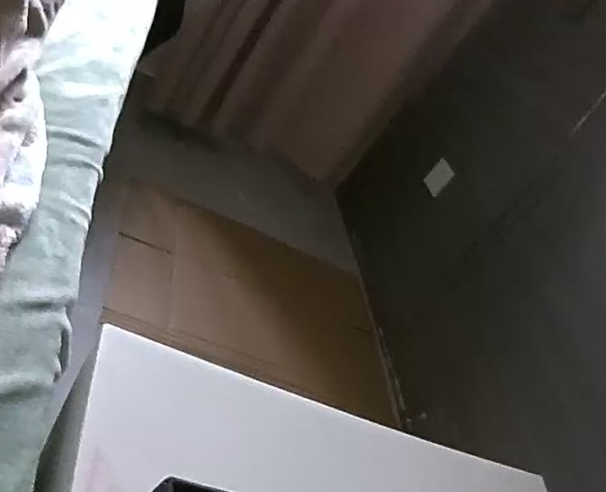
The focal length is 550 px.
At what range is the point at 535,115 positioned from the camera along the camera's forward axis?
3.907 ft

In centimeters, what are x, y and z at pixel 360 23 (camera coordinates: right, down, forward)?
(18.3, -62.9, 147.5)

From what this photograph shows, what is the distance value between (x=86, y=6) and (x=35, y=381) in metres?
0.688

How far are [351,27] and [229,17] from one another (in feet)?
1.101

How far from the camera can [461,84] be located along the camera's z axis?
147.0 centimetres

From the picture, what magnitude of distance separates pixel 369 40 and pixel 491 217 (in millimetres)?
634

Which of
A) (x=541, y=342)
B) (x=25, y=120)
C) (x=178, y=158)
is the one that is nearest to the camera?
(x=25, y=120)

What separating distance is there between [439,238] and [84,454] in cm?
118.4

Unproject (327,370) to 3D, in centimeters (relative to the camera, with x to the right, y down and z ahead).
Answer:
(5.5, 26.1, 115.3)

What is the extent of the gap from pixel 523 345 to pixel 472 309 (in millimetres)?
174

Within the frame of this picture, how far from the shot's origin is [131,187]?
1.250 meters

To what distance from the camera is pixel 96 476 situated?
229mm

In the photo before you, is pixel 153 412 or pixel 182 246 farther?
pixel 182 246

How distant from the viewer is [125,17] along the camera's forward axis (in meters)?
0.800

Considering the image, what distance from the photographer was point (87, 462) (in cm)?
23.2

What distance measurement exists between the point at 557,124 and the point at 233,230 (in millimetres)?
812

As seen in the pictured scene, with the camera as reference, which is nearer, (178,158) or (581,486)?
(581,486)

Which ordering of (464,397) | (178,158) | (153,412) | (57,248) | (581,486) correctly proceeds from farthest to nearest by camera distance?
(178,158) → (464,397) → (581,486) → (57,248) → (153,412)

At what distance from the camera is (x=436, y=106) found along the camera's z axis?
1.539m

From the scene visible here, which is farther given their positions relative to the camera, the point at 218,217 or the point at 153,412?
the point at 218,217

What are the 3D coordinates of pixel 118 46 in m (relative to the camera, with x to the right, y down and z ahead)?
(-0.237, -0.282, 0.695)

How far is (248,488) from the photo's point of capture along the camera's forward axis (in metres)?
0.280

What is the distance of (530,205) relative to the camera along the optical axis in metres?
1.114
